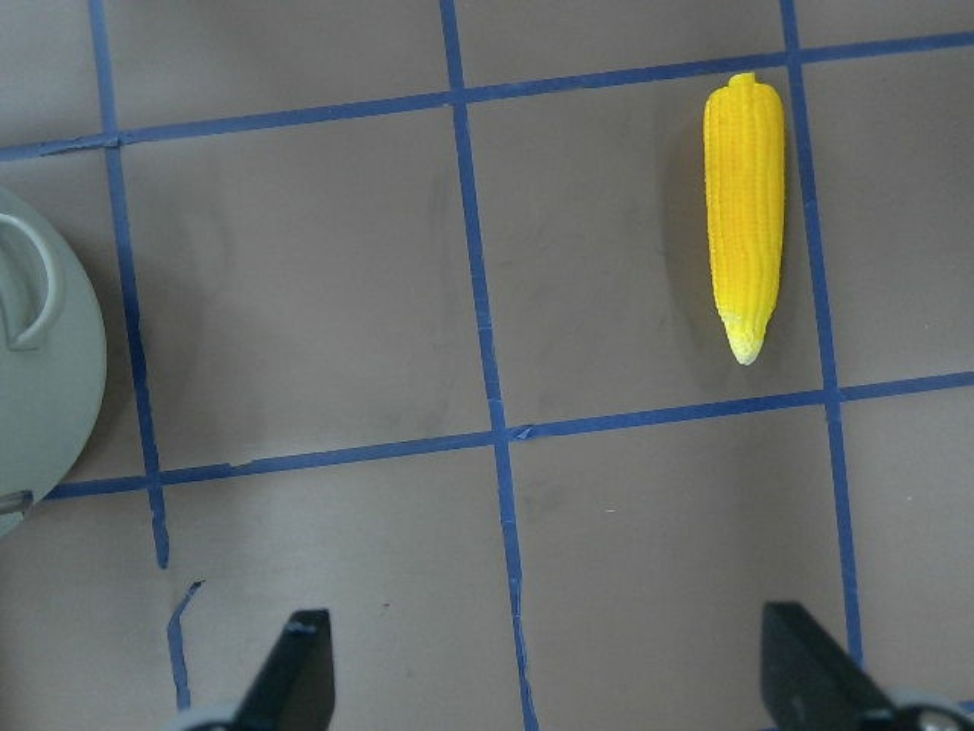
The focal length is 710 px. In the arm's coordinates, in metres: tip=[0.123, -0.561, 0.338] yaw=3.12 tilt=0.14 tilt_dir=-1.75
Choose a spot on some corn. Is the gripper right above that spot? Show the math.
Corn: at (741, 221)
Going straight down, the gripper lands at: (503, 466)
Error right in the image ≈ 0.156 m
Error up in the image ≈ 0.157 m
Image right, in the arm's axes = (cos(yaw), sin(yaw)) = (cos(3.12), sin(3.12)) = (-1.000, 0.022)
Image up, in the arm's axes = (-sin(yaw), cos(yaw)) = (-0.022, -1.000)
Move = error right × image right + error up × image up = 0.156 × (-1.000, 0.022) + 0.157 × (-0.022, -1.000) = (-0.159, -0.154) m
Goal = tip + move = (0.123, -0.561) + (-0.159, -0.154) = (-0.036, -0.715) m
Distance to move = √((-0.159)² + (-0.154)²) = 0.221 m
Lined up (within 0.02 m)? 0.221 ≥ 0.02, so no
